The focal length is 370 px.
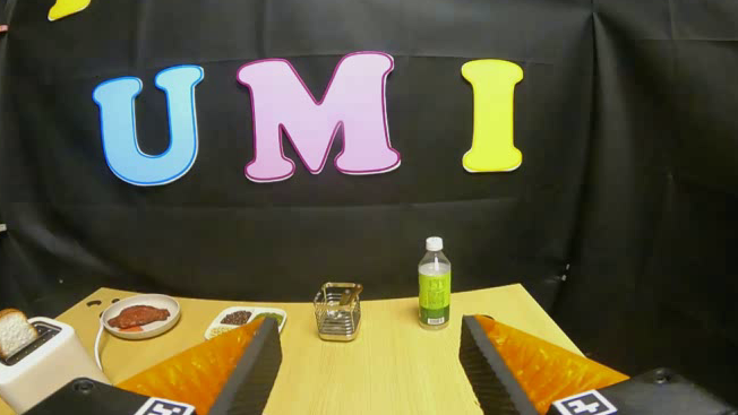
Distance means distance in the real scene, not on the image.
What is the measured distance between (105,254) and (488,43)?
1207mm

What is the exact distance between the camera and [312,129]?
792mm

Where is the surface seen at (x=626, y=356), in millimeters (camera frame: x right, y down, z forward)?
(705, 503, 769)

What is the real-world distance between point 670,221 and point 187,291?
123.6cm

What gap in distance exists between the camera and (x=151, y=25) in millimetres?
697

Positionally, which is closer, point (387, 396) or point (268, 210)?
point (387, 396)

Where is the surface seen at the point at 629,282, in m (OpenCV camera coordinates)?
(0.681, 0.247, 0.787)

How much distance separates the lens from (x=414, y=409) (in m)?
0.467

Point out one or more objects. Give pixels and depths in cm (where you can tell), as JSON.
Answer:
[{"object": "table", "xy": [375, 406], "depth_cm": 48.2}, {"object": "glass holder", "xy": [339, 312]}, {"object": "toaster", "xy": [37, 366]}]

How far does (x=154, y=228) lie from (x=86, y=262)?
33.2cm

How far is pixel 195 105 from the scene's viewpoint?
0.763m

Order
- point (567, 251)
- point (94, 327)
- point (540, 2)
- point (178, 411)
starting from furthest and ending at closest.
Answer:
point (567, 251)
point (540, 2)
point (94, 327)
point (178, 411)

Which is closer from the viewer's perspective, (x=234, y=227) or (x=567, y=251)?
(x=234, y=227)

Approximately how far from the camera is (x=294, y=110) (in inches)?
30.59

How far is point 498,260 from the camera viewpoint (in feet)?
3.032

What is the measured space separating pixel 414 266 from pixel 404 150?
1.064 feet

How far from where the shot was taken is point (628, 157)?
0.767 m

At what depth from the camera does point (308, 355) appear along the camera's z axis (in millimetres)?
625
